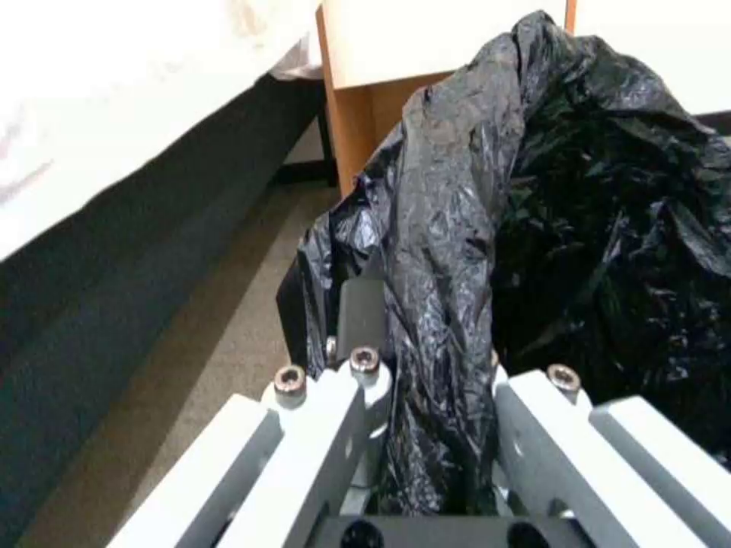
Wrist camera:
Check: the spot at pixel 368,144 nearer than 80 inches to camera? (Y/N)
Y.
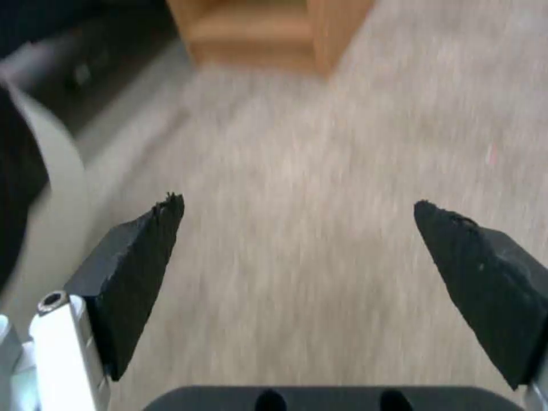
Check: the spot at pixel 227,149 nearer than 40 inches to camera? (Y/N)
Y.
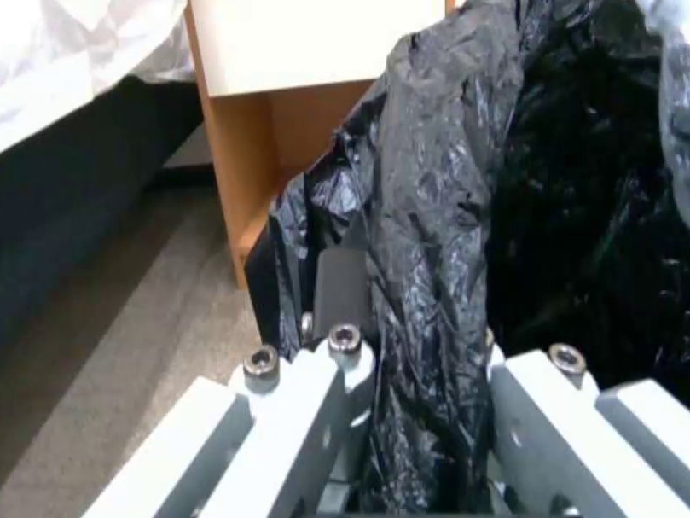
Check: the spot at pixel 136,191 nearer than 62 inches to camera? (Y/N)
Y.
